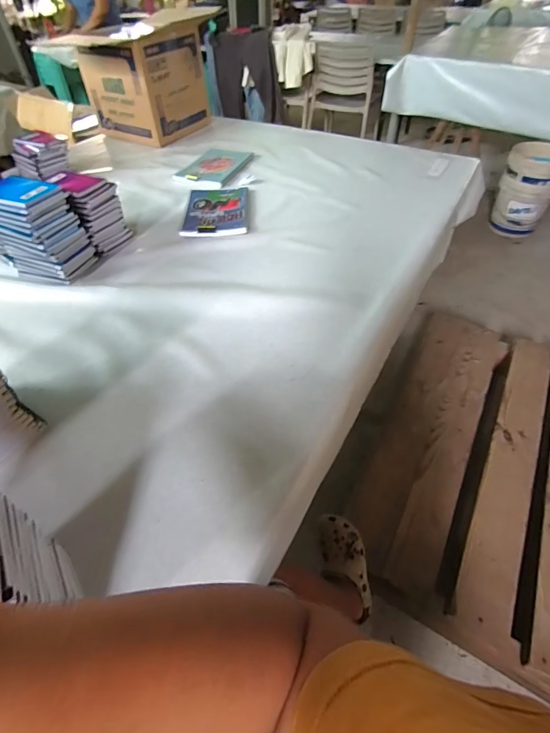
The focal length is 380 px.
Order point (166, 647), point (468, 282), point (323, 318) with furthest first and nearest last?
point (468, 282)
point (323, 318)
point (166, 647)

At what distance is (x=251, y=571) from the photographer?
0.412 m

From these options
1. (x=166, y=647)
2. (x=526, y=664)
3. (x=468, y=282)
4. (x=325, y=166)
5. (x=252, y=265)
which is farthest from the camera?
(x=468, y=282)

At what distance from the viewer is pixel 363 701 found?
21.0 centimetres

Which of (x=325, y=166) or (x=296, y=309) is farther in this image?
(x=325, y=166)

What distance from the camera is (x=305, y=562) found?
3.190 ft

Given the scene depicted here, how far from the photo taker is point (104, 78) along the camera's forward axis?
1083 mm

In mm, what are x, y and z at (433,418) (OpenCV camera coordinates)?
(499, 154, 1222)

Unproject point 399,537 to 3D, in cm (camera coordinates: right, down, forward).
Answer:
(31.8, 42.8, 102.7)

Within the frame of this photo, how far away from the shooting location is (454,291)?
5.943ft

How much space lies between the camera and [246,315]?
0.641 meters

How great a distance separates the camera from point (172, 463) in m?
0.483

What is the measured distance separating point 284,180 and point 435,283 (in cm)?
117.0

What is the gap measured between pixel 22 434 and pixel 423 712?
49.4cm

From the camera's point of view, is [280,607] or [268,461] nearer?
[280,607]

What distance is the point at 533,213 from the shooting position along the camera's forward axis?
1.947 meters

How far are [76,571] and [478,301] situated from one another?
6.249ft

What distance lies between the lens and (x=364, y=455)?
3.828 feet

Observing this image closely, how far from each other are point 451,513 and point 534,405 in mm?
512

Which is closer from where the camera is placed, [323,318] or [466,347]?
[323,318]

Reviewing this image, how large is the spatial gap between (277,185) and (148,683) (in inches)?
39.52

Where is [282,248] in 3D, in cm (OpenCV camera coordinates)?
(1.5, -25.6, 77.3)

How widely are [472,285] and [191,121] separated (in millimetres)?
1439
